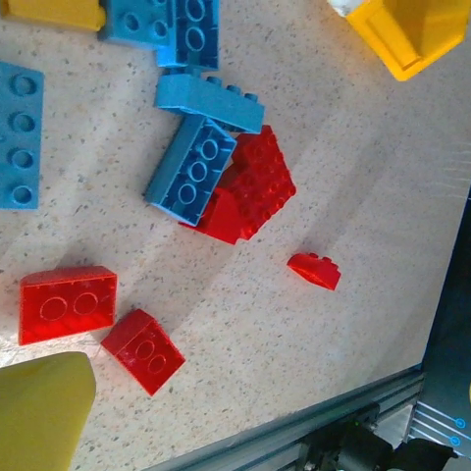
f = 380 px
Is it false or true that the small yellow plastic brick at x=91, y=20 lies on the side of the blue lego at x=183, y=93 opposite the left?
False

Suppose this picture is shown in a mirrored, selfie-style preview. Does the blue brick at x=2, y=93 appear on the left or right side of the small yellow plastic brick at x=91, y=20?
Right

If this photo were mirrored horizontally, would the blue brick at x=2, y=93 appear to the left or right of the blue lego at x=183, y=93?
Right

